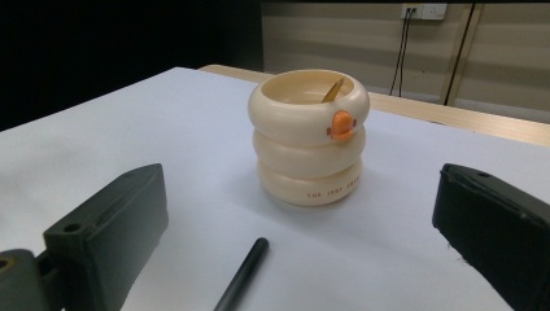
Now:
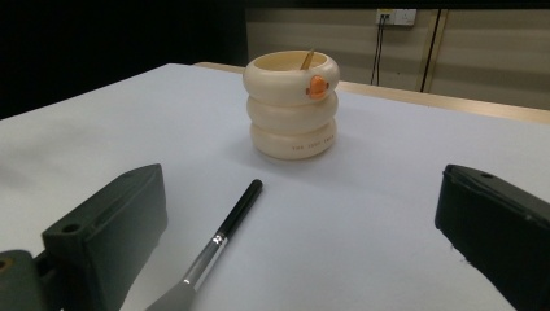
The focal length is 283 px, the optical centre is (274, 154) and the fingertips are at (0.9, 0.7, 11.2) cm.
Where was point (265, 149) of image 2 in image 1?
[275, 192]
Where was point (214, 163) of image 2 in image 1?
[214, 206]
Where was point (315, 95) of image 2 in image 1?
[339, 136]
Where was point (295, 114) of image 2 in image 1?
[312, 156]
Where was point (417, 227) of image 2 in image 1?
out of view
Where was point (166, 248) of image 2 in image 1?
out of view
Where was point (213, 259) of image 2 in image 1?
out of view
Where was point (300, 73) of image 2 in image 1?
[321, 106]
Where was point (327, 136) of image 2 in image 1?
[351, 180]
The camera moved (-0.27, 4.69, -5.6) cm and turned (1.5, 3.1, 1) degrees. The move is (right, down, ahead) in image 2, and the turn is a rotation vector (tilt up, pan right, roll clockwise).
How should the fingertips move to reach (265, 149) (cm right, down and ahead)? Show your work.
Match in image 1: (275, 192)
Lens distortion: small
With the camera's turn undone = (275, 192) rotated by (-1.5, -3.1, -1) degrees = (260, 200)
Shift in y = 200 - 149 = 51 px
Pixels from centre = 200 - 154 = 46 px
Depth = (focal length * move down - pixels from centre * move ahead) / shift = (283 * 4.69 - 46 * (-5.6)) / 51 = (1327.27 - (-257.6)) / 51 = 1584.87 / 51 = 31.1 cm
Right of the camera = (x - centre x) * depth / focal length = (265 - 274) * 31.1 / 283 = -1.0 cm
Down from the camera = (y - centre y) * depth / focal length = (149 - 154) * 31.1 / 283 = -0.5 cm
Offset = (right, down, depth) - fingertips = (-1.0, -0.5, 31.1) - (0.9, 0.7, 11.2) = (-1.9, -1.2, 19.9) cm
Would the fingertips close on that exact spot? no
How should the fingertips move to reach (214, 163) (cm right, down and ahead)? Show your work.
Match in image 1: (214, 206)
Lens distortion: small
With the camera's turn undone = (214, 206) rotated by (-1.5, -3.1, -1) degrees = (198, 216)
Shift in y = 216 - 163 = 53 px
Pixels from centre = 216 - 154 = 62 px
Depth = (focal length * move down - pixels from centre * move ahead) / shift = (283 * 4.69 - 62 * (-5.6)) / 53 = (1327.27 - (-347.2)) / 53 = 1674.47 / 53 = 31.6 cm
Right of the camera = (x - centre x) * depth / focal length = (214 - 274) * 31.6 / 283 = -6.7 cm
Down from the camera = (y - centre y) * depth / focal length = (163 - 154) * 31.6 / 283 = 1.0 cm
Offset = (right, down, depth) - fingertips = (-6.7, 1.0, 31.6) - (0.9, 0.7, 11.2) = (-7.6, 0.3, 20.4) cm
Would the fingertips close on that exact spot? no
